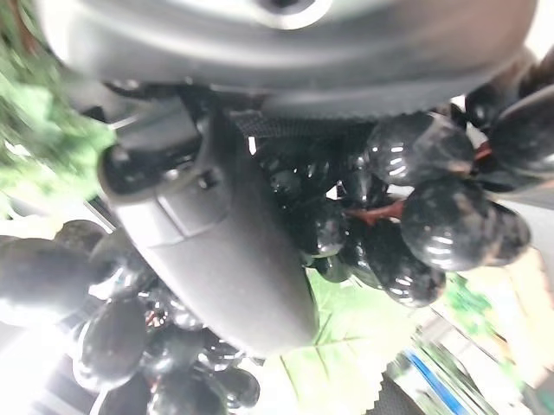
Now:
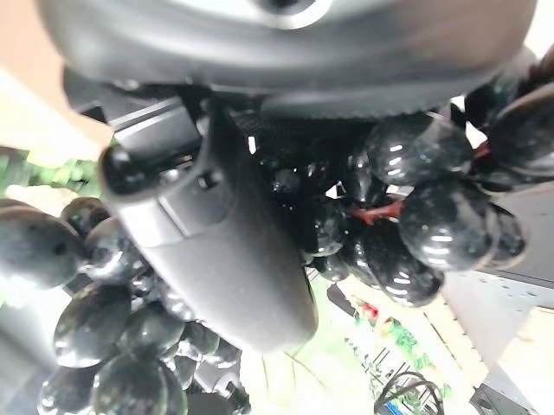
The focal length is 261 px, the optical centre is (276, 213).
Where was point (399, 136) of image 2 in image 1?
moved
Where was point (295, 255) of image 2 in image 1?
on the gripper
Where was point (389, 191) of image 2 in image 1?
moved
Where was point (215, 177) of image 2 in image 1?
moved
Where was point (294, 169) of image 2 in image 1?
moved
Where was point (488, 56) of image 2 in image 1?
on the gripper
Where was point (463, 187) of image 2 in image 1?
on the gripper
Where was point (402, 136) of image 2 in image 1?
moved
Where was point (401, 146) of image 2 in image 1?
moved
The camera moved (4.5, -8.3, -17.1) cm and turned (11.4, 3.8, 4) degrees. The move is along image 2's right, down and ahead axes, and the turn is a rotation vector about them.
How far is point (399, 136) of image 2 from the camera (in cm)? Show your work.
Same point in image 1: it moved, so can't triangulate
Depth ≈ 7.2 cm
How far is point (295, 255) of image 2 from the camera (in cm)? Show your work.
Same point in image 1: it moves with the camera, so can't triangulate
Depth ≈ 9.0 cm
